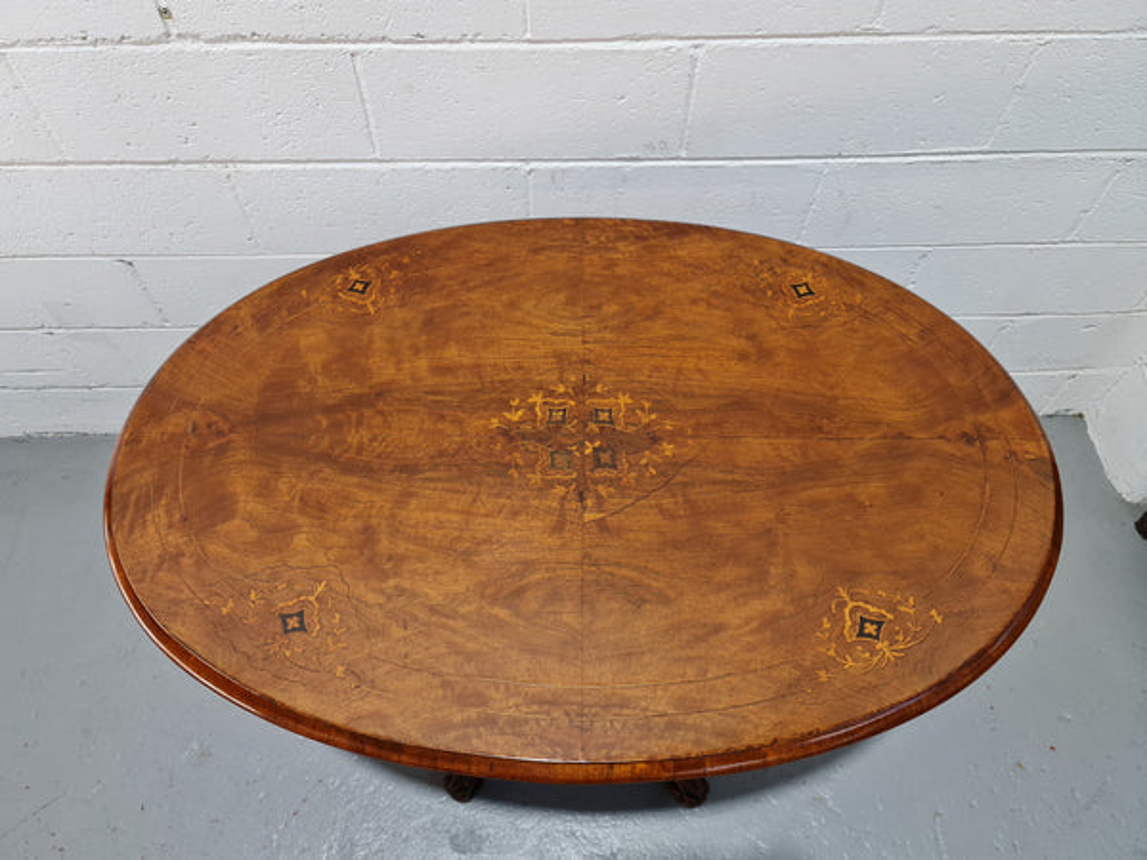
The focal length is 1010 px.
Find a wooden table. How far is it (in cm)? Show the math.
Position in the image: (580, 503)
Edge pixels: (106, 503), (1054, 503)
Span in pixels = 1054 - 106 = 948 px
Physical span: about 111.0 cm
Distance = focal length * physical span / span in pixels = 1010 * 111.0 / 948 = 118.3 cm
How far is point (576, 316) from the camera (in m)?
1.369
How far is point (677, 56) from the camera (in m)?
1.473
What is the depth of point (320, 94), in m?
1.495
